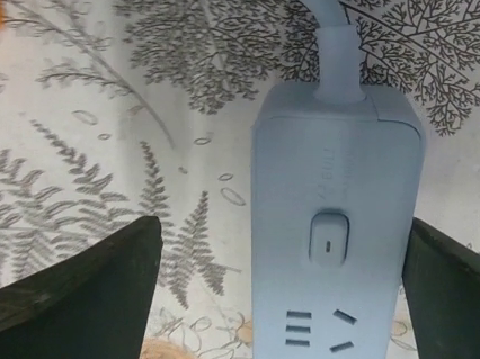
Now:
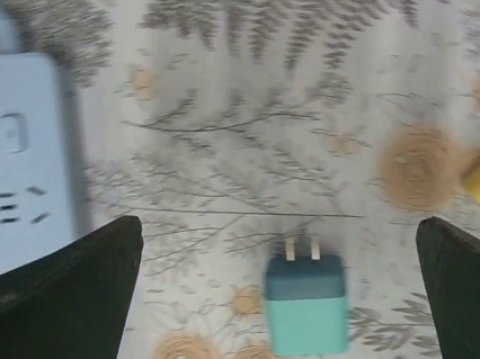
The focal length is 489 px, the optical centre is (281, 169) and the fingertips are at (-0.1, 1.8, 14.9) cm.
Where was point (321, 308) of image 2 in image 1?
out of view
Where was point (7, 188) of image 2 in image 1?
[305, 306]
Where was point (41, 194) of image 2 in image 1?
[351, 321]
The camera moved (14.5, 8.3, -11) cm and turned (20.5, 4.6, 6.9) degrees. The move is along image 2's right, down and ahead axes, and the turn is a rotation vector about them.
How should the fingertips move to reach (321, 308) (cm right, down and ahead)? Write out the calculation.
Same point in image 1: out of view, so can't triangulate
Depth ≈ 24.0 cm
Right of the camera = (x - centre x) · depth / focal length = (321 - 281) · 24.0 / 489 = 2.0 cm
Down from the camera = (y - centre y) · depth / focal length = (308 - 169) · 24.0 / 489 = 6.8 cm
From the fingertips = (right, down, depth) - fingertips = (2.0, 6.8, 24.0) - (-0.1, 1.8, 14.9) = (2.1, 5.0, 9.1) cm
Is that point where the fingertips would close? no
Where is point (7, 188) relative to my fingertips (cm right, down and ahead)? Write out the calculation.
Same point in image 1: (305, 306)
Lens distortion: small
Corrected for the turn = (305, 306) rotated by (-20.5, -4.6, -6.9) degrees = (298, 523)
Shift in y = 523 - 188 = 335 px
Pixels from centre = 523 - 169 = 354 px
Depth = (focal length · move down - pixels from centre · move ahead) / shift = (489 · 8.3 - 354 · (-11)) / 335 = (4058.7 - (-3894)) / 335 = 7952.7 / 335 = 23.7 cm
Right of the camera = (x - centre x) · depth / focal length = (7 - 281) · 23.7 / 489 = -13.3 cm
Down from the camera = (y - centre y) · depth / focal length = (188 - 169) · 23.7 / 489 = 0.9 cm
From the fingertips = (right, down, depth) - fingertips = (-13.3, 0.9, 23.7) - (-0.1, 1.8, 14.9) = (-13.2, -0.9, 8.8) cm
Is that point where the fingertips would close? no
